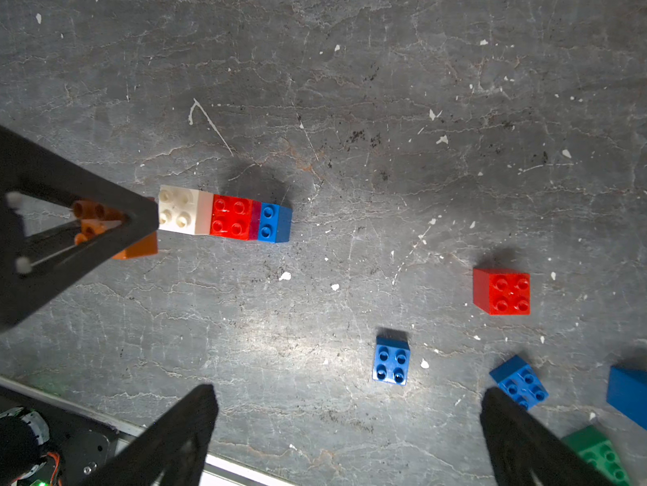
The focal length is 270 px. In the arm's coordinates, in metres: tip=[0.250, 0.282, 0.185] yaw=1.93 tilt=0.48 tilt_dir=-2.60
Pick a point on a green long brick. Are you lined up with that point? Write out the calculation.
Green long brick: pixel (599, 456)
Going straight down, the gripper lands at: (371, 300)
Gap right in the image ~ 0.201 m
Gap up in the image ~ -0.120 m
Image right, in the arm's axes = (cos(yaw), sin(yaw)) = (cos(1.93), sin(1.93)) = (-0.352, 0.936)
Image up, in the arm's axes = (-sin(yaw), cos(yaw)) = (-0.936, -0.352)
Move = gap right * image right + gap up * image up = 0.201 * (-0.352, 0.936) + (-0.120) * (-0.936, -0.352) = (0.042, 0.230) m
Goal = tip + move = (0.250, 0.282) + (0.042, 0.230) = (0.292, 0.512) m
Length of the move = sqrt(0.042**2 + 0.230**2) = 0.234 m
Lined up (within 0.02 m)? 0.234 >= 0.02, so no
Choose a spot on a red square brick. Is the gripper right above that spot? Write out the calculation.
Red square brick: pixel (502, 292)
Going straight down, the gripper lands at: (371, 300)
Gap right in the image ~ 0.109 m
Gap up in the image ~ 0.015 m
Image right, in the arm's axes = (cos(yaw), sin(yaw)) = (cos(1.93), sin(1.93)) = (-0.352, 0.936)
Image up, in the arm's axes = (-sin(yaw), cos(yaw)) = (-0.936, -0.352)
Move = gap right * image right + gap up * image up = 0.109 * (-0.352, 0.936) + 0.015 * (-0.936, -0.352) = (-0.052, 0.097) m
Goal = tip + move = (0.250, 0.282) + (-0.052, 0.097) = (0.198, 0.379) m
Length of the move = sqrt((-0.052)**2 + 0.097**2) = 0.110 m
Lined up (within 0.02 m)? 0.110 >= 0.02, so no
